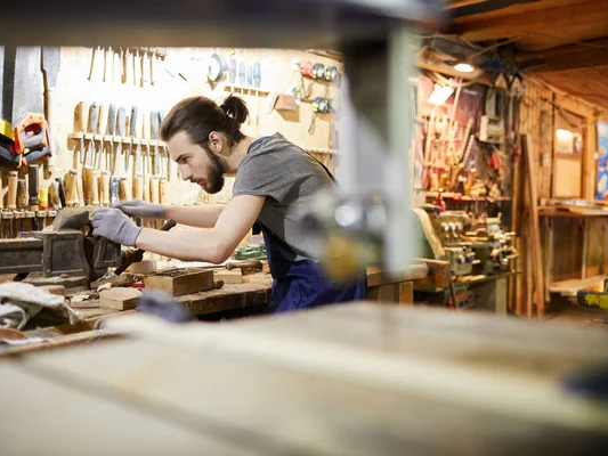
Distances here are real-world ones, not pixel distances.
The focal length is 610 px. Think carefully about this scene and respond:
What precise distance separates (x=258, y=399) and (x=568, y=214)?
6.96 meters

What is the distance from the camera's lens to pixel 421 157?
569 cm

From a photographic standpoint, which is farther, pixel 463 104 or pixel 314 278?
pixel 463 104

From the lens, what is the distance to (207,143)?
2.53 m

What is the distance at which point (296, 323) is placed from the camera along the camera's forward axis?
2.99 ft

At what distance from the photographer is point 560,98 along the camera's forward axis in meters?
7.80

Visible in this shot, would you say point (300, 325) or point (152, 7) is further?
point (300, 325)

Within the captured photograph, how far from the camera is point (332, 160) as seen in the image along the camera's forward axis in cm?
543

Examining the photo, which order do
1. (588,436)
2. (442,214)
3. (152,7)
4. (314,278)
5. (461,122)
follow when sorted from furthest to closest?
1. (461,122)
2. (442,214)
3. (314,278)
4. (152,7)
5. (588,436)

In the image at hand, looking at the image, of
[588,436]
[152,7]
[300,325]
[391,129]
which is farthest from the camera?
[300,325]

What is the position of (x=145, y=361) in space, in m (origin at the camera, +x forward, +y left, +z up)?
(0.72, 0.19, -0.16)

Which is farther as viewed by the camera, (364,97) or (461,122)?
(461,122)

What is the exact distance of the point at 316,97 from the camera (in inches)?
207

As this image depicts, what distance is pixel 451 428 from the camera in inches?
20.6

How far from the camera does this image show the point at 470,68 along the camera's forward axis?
550 centimetres

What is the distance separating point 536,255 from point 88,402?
678cm

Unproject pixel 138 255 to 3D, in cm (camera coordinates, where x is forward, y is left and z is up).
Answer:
(253, 69, -12)

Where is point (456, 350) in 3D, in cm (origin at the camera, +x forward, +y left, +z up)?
(74, -19, -15)

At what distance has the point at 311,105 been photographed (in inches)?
206

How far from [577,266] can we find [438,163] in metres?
3.55

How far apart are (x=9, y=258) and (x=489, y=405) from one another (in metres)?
1.99

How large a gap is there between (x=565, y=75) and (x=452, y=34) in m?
1.91

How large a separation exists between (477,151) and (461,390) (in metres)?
6.18
